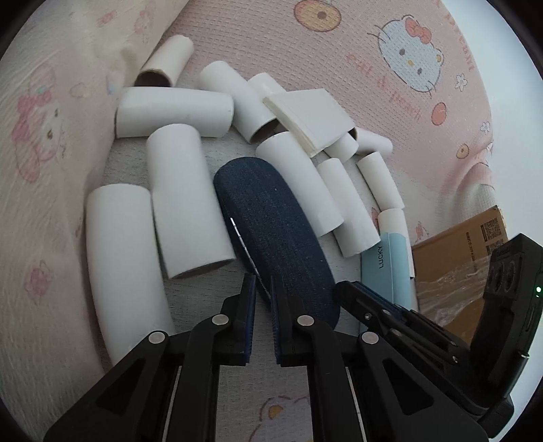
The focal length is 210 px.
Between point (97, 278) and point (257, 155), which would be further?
point (257, 155)

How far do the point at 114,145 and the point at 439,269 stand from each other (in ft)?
1.478

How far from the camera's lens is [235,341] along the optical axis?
70mm

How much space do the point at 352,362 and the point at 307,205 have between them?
0.125m

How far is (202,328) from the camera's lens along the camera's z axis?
0.071m

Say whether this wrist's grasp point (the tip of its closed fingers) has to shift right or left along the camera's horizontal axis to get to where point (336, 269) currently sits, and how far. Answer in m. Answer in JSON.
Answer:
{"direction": "right", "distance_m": 0.071}

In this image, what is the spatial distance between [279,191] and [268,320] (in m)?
0.095

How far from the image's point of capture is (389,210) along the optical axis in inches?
10.56

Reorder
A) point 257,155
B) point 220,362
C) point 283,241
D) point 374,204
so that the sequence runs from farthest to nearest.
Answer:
point 374,204 → point 257,155 → point 283,241 → point 220,362

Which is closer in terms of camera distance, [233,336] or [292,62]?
[233,336]

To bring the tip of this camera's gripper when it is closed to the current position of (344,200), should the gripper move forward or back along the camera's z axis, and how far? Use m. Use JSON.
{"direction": "forward", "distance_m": 0.064}

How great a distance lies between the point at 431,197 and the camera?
473 millimetres

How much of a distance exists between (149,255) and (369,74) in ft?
1.287

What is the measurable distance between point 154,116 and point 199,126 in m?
0.042

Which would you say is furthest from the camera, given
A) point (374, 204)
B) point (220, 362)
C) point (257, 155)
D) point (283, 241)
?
point (374, 204)

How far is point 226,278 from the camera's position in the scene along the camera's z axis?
144mm

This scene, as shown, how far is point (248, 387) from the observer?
119 mm

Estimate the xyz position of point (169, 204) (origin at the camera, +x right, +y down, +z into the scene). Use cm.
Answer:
(-5.5, -1.2, 10.8)

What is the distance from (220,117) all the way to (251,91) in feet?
0.167

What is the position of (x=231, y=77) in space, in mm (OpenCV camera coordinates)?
(-37, -157, 178)

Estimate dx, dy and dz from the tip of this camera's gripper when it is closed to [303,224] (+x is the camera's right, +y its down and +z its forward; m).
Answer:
(0.026, -0.036, 0.015)

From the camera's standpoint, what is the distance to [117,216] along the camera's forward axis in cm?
8.8

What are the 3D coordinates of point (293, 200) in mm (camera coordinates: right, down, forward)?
(18, -19, 149)

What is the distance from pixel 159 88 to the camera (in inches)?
5.23

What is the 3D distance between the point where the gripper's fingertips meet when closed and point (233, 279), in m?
0.028

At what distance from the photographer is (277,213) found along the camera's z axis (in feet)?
0.451

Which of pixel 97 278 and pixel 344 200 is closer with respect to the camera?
pixel 97 278
